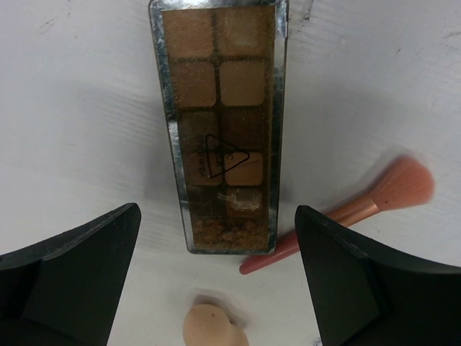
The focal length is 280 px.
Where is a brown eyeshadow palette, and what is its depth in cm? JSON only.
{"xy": [220, 48], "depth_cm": 11.1}
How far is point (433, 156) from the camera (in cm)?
13.7
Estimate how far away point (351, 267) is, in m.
0.084
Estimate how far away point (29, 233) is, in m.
0.180
